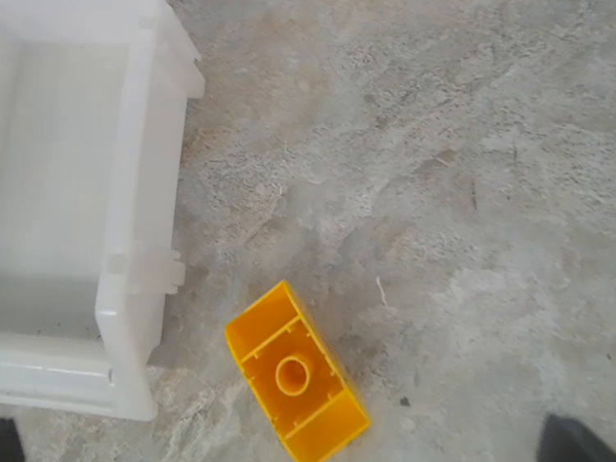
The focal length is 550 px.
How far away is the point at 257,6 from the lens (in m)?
0.286

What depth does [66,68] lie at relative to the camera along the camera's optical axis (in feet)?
0.953

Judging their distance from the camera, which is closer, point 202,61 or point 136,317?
point 136,317

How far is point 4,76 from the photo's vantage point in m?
0.278

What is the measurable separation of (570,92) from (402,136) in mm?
83

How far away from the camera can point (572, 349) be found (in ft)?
0.837

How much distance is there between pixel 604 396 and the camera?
25.2 centimetres

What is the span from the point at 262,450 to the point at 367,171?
128mm

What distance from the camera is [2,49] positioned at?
27.4 cm

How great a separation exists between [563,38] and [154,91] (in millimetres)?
199

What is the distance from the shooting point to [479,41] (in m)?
0.272

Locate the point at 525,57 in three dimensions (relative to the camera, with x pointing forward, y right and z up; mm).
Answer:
(269, 107, 81)

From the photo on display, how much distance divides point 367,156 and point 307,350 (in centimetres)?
9.5

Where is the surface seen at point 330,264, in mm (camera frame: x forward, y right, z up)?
(269, 9, -13)

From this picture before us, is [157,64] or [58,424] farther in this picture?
[58,424]

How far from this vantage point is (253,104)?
28.0 centimetres

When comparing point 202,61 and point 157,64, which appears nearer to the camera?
point 157,64

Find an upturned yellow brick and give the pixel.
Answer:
(294, 374)
